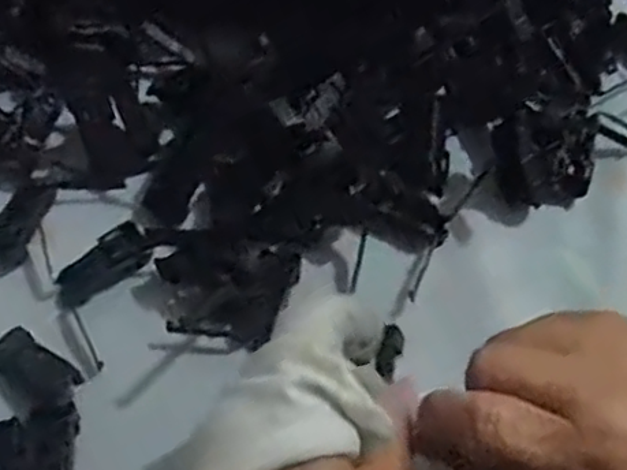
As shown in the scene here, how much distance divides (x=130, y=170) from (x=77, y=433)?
14.0cm

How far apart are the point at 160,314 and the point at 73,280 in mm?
45

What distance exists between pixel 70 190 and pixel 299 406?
0.716ft

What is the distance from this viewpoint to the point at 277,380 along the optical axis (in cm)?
26.0

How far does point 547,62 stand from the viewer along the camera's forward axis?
0.44m

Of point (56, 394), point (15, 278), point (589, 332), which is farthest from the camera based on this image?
point (15, 278)

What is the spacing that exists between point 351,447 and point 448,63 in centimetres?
23.0

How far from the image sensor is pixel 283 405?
0.832ft

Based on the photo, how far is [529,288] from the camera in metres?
0.39

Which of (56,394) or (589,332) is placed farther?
(56,394)

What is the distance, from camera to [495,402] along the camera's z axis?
268mm

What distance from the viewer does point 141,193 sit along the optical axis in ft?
1.39

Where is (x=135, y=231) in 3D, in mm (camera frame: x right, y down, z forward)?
(-87, -2, 407)

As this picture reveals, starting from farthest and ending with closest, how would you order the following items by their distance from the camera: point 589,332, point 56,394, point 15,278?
point 15,278, point 56,394, point 589,332

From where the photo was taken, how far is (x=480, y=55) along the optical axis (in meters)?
0.42

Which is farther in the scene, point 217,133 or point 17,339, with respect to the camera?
point 217,133

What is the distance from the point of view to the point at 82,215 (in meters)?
0.41

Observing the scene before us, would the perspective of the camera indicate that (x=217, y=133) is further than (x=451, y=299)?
Yes

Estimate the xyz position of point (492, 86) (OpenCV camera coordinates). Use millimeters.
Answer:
(92, -76, 422)

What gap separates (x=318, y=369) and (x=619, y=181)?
0.23 m

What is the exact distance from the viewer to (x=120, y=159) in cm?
43.1

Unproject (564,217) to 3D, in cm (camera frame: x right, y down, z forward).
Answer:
(12.7, -0.9, 41.2)

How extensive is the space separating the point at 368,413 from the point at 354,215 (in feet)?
0.53
